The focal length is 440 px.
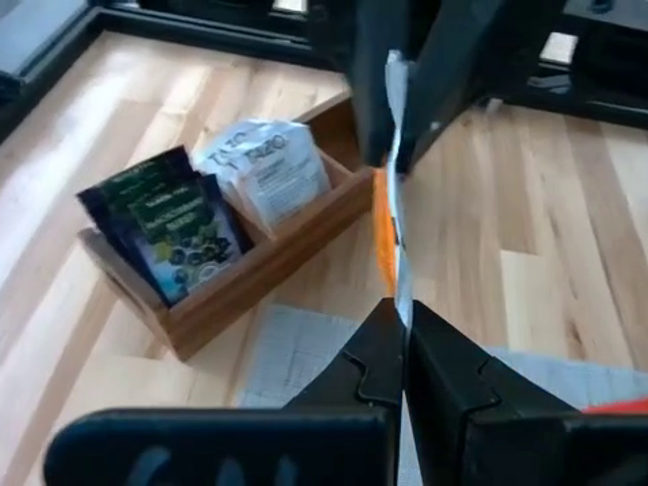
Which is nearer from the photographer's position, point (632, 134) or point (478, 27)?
point (478, 27)

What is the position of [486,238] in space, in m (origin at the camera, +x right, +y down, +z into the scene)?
(0.135, -0.004, 0.350)

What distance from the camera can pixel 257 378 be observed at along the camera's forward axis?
27.5cm

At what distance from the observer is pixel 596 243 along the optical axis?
35.3 cm

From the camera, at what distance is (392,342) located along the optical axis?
79 millimetres

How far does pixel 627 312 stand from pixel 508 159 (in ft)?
0.57

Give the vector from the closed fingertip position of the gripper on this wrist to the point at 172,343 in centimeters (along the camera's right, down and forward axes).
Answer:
(-10.8, 3.8, 15.2)

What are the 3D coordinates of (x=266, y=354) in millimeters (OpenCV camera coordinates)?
(-36, 71, 285)

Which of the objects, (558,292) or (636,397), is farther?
(558,292)

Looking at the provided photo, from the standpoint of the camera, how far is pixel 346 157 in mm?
386

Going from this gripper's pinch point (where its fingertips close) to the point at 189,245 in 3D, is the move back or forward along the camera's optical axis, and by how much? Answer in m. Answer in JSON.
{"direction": "forward", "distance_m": 0.165}

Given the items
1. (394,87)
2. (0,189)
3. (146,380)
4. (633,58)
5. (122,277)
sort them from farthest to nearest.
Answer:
(0,189), (146,380), (122,277), (633,58), (394,87)

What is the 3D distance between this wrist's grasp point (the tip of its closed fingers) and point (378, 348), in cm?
3.4

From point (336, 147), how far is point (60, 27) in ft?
1.02

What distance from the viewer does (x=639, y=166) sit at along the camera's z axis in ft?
1.37

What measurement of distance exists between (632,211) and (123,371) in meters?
0.43

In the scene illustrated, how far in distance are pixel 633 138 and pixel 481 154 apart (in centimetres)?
19.3

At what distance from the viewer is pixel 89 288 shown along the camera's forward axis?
30.8 cm

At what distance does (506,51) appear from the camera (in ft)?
0.42

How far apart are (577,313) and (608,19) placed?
0.794 ft

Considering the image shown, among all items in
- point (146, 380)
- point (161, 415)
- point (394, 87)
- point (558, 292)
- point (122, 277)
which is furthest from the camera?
point (558, 292)

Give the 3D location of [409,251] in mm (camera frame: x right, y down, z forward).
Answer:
(67, 7, 337)

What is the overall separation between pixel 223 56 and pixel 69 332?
32.1 centimetres

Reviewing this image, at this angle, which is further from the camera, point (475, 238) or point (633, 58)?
point (475, 238)

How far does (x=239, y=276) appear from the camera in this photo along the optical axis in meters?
0.27

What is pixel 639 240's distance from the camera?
35.7 centimetres

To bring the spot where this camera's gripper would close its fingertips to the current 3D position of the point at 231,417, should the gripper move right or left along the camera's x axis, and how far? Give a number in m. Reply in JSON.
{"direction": "left", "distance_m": 0.029}
